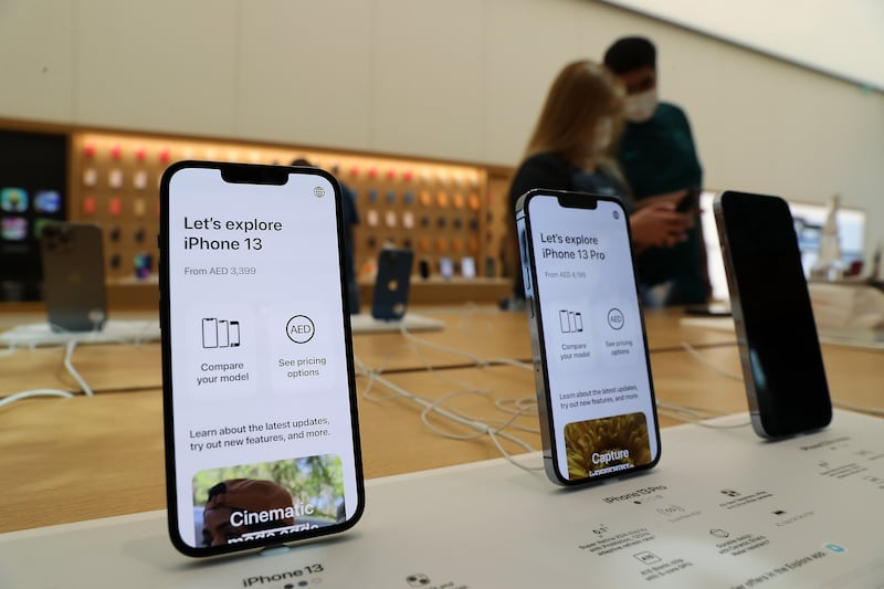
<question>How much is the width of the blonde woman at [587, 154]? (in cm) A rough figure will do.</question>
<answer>33 centimetres</answer>
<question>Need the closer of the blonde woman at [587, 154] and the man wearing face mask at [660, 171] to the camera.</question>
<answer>the blonde woman</answer>
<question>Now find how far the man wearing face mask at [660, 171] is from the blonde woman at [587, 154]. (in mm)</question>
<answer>556 millimetres</answer>
